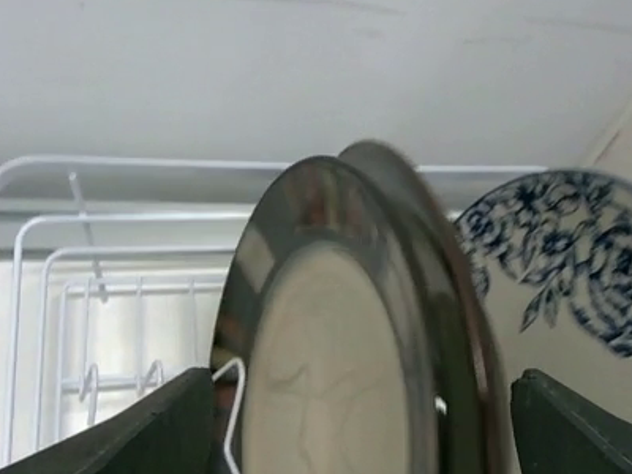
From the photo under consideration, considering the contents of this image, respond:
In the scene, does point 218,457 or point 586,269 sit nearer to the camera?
point 586,269

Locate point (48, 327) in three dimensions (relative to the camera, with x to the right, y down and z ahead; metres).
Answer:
(-0.160, 0.055, 0.385)

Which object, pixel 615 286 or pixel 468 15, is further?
pixel 468 15

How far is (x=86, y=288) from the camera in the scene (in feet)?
1.300

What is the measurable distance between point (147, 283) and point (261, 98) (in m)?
0.139

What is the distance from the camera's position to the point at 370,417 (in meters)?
0.193

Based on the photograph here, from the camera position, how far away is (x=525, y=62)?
397mm

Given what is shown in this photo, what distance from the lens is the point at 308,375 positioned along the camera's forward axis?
0.239m

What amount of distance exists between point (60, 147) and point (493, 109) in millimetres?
290

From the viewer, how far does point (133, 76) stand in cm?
38.3

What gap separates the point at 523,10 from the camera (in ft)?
1.197

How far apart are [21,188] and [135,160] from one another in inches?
3.26

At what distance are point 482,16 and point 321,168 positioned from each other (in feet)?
0.632

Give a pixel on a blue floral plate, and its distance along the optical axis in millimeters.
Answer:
(615,286), 261 millimeters

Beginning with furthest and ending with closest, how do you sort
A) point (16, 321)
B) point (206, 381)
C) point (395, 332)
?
point (16, 321)
point (395, 332)
point (206, 381)

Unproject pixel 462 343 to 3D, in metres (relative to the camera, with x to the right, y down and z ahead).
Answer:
(0.037, 0.027, 0.155)

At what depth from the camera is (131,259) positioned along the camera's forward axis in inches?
16.45

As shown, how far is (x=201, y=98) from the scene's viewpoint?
0.402 meters
